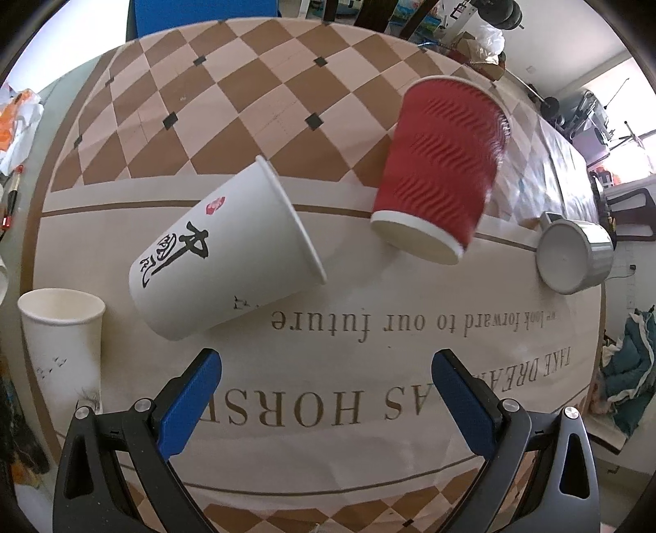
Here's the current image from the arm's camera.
Q1. Can you tell how far the spot at column 420, row 367 is from the camera?
A1. Roughly 7.0 inches.

Q2. does the camera sit more than 7.8 inches from the spot at column 256, row 200
Yes or no?
A2. No.

Q3. Would the spot at column 433, row 457 be more than 20 inches from the camera in this shot? Yes or no?
A3. No.

